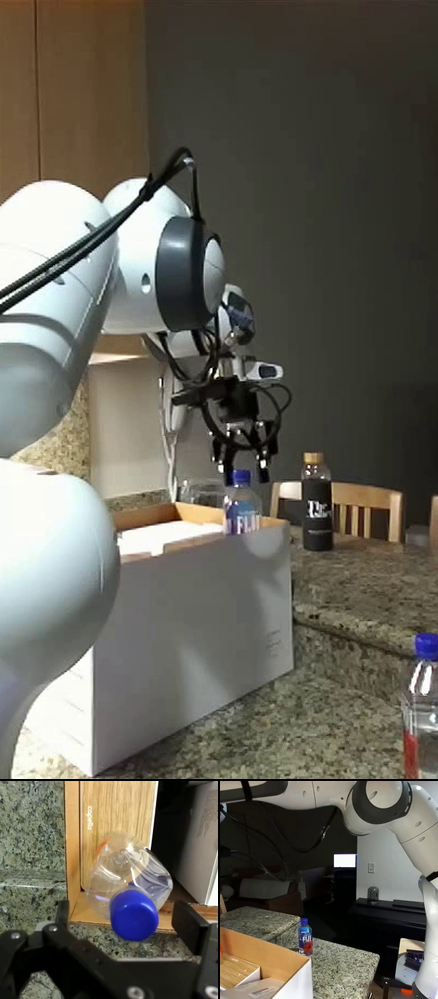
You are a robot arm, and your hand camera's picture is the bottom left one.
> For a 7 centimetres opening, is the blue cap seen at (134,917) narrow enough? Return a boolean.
True
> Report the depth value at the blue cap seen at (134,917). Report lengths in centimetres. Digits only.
13.7
